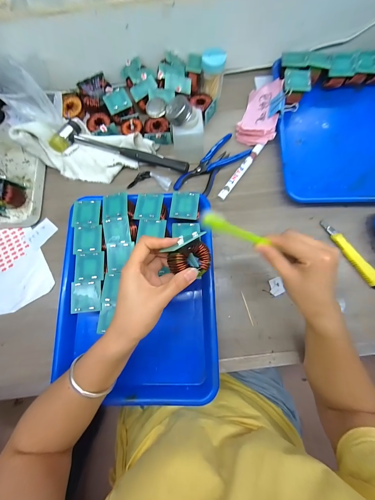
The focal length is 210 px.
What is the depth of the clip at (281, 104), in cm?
40.7
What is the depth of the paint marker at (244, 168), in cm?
40.9
